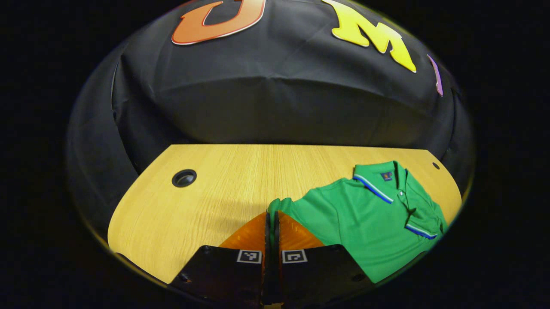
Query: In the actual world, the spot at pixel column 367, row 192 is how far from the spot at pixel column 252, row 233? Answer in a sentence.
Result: distance from the spot at pixel column 367, row 192 to the spot at pixel column 252, row 233 is roughly 20.5 cm
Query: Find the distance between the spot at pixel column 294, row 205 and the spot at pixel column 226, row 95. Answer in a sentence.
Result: The 3D distance between the spot at pixel column 294, row 205 and the spot at pixel column 226, row 95 comes to 27.7 cm.
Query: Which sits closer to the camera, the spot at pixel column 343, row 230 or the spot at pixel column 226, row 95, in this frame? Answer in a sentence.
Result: The spot at pixel column 343, row 230 and the spot at pixel column 226, row 95 differ in depth, and the closer of them is the spot at pixel column 343, row 230.
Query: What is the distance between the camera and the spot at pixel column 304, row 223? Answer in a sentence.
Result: From the viewpoint of this photo, the spot at pixel column 304, row 223 is 15.6 cm away.
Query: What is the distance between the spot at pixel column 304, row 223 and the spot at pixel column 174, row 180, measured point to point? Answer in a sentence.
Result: Between the spot at pixel column 304, row 223 and the spot at pixel column 174, row 180, the distance is 23.4 cm.
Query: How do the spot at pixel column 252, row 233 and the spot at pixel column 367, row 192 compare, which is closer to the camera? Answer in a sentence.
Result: In this photo, of the spot at pixel column 252, row 233 and the spot at pixel column 367, row 192, the one closer to the camera is the spot at pixel column 252, row 233.
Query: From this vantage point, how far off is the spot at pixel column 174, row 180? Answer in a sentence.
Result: The estimated depth of the spot at pixel column 174, row 180 from the camera is 20.3 cm.
